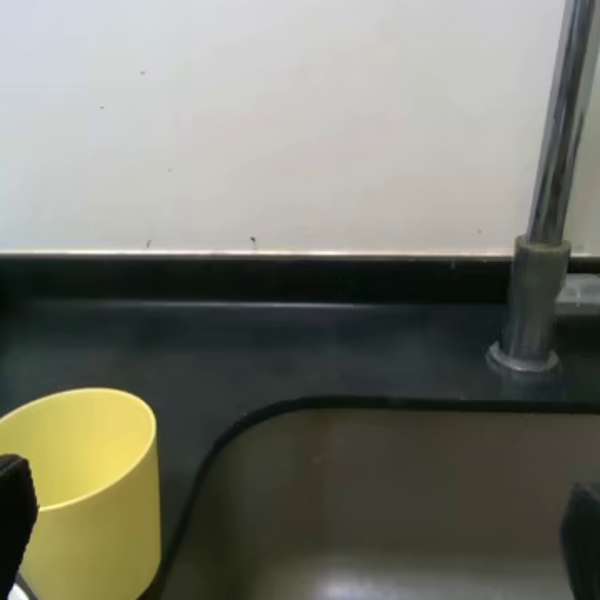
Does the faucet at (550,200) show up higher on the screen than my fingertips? yes
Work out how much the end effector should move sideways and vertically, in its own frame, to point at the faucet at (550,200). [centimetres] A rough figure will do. right by 16, down by 4
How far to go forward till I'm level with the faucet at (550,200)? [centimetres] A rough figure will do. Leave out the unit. 28
